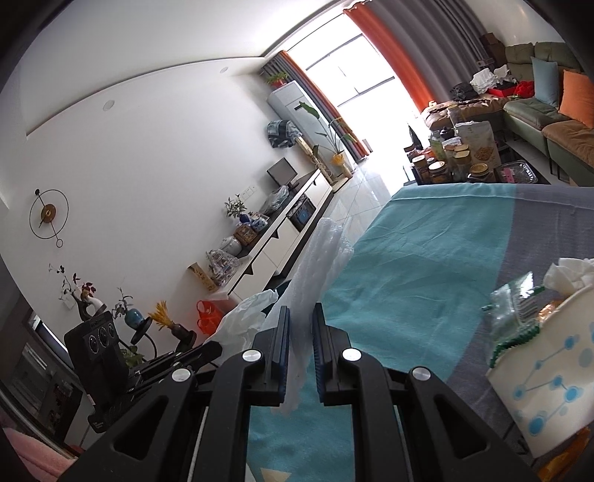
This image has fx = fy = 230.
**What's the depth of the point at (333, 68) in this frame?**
Around 2.41 metres.

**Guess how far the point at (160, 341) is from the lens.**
Around 1.34 metres.

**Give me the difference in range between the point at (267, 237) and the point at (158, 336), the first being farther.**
Around 0.47 metres.

